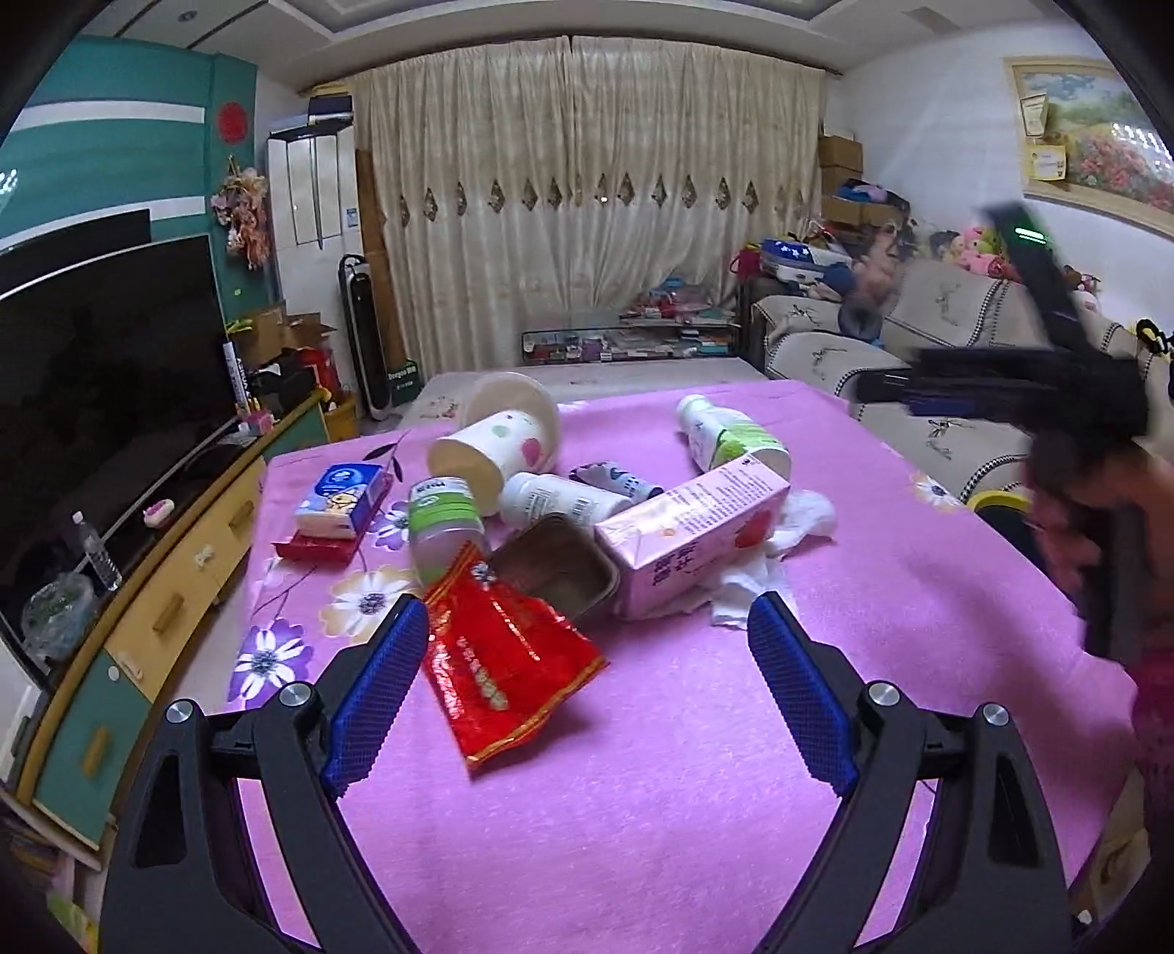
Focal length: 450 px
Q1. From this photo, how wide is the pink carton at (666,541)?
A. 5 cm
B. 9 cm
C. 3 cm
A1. A

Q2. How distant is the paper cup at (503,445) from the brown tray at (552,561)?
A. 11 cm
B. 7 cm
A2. A

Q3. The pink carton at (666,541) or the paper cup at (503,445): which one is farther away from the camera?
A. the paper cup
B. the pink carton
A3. A

